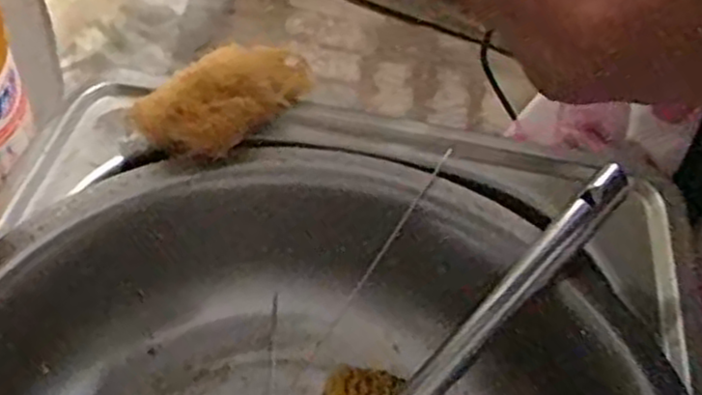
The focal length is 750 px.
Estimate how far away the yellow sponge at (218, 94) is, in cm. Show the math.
Edges: (151, 146), (289, 52)
Physical size ≈ 9.6 cm
Apparent size = √((289 − 151)² + (146 − 52)²) = 167 px
Depth = focal length × physical size ÷ apparent size = 750 × 9.6 ÷ 167 = 43.1 cm
